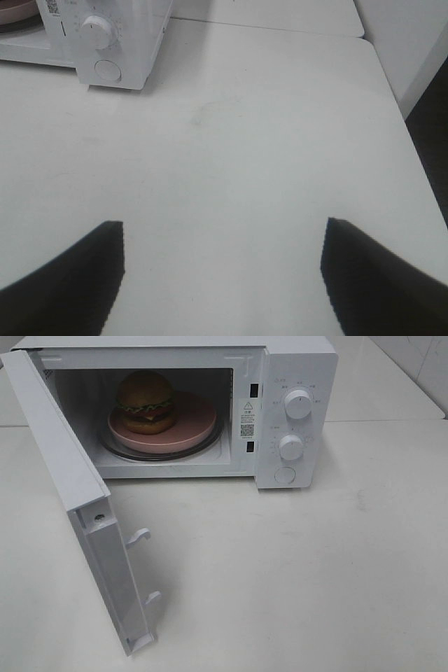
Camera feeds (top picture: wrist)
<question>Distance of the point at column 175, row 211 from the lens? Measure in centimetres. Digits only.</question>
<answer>40.8</answer>
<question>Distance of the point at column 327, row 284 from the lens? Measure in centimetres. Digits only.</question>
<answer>11.7</answer>
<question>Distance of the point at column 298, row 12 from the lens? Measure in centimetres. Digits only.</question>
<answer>74.7</answer>
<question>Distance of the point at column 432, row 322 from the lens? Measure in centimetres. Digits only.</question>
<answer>6.4</answer>
